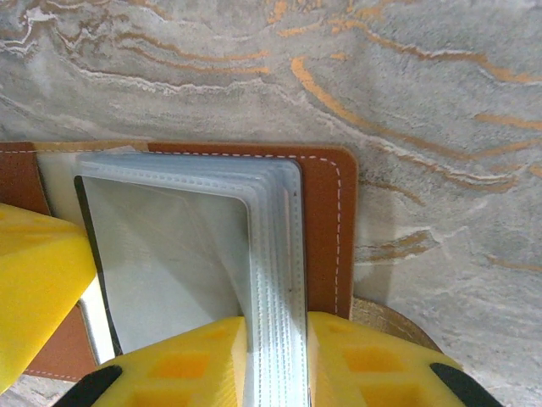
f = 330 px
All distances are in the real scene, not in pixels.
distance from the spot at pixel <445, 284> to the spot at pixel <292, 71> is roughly 6.2 cm
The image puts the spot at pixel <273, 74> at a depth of 7.6 cm.
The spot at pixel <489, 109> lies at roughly 6.4 cm from the camera.
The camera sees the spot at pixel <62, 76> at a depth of 9.9 cm.
